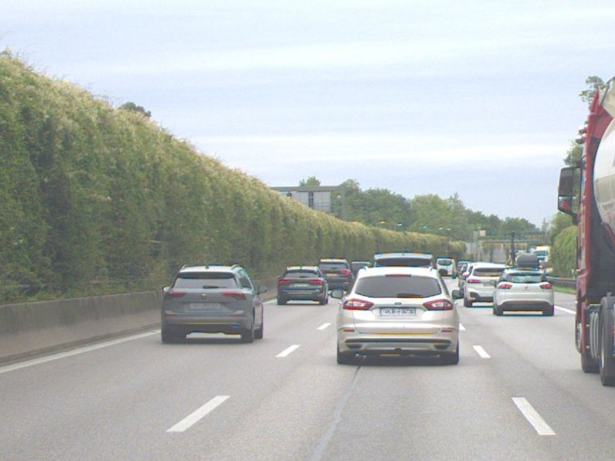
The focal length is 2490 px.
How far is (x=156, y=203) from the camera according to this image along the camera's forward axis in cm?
5792

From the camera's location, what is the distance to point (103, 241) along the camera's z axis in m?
49.0

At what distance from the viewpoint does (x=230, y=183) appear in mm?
78432

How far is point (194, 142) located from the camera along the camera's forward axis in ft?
230

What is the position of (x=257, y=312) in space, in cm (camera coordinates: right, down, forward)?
(-91, 148, 4531)

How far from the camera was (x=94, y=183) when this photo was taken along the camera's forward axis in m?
46.5

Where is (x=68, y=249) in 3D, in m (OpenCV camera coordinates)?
(-4.43, 0.35, 46.68)

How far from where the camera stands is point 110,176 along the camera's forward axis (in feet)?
165

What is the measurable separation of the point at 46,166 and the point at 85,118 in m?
3.23

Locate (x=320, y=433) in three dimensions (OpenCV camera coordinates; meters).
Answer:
(0.12, 1.75, 21.61)

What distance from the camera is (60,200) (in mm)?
43963

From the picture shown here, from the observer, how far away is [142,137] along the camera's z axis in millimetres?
56170

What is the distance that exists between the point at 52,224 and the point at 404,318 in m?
10.5

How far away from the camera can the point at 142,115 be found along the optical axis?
58510 mm
